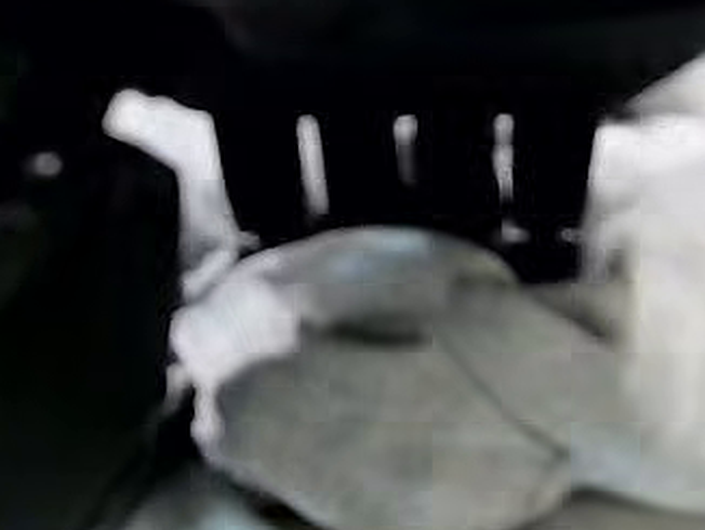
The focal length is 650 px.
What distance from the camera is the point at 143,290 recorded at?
2.66 inches

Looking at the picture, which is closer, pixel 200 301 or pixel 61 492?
pixel 61 492

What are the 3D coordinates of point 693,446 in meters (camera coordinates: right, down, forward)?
(0.059, 0.032, 0.107)

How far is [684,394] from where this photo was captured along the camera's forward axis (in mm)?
107

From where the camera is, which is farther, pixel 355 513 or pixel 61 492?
pixel 355 513

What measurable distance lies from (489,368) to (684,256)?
0.046 m

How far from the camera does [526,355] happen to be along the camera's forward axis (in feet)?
0.337

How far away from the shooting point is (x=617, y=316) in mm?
107

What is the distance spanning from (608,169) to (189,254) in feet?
0.303

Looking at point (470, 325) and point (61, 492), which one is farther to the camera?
point (470, 325)

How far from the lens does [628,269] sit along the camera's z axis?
4.31 inches

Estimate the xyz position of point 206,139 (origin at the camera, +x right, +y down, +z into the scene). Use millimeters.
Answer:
(-29, -25, 136)

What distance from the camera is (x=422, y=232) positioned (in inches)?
4.13

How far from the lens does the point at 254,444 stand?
0.331ft

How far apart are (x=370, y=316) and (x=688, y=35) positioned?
0.059 m

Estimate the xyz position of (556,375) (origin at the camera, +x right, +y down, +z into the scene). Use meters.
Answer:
(0.034, 0.018, 0.104)

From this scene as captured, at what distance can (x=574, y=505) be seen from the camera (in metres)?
0.113

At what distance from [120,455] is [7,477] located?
12 mm

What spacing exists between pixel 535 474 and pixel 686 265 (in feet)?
0.158

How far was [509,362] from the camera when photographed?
0.336 feet

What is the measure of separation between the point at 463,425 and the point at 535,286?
0.026 meters
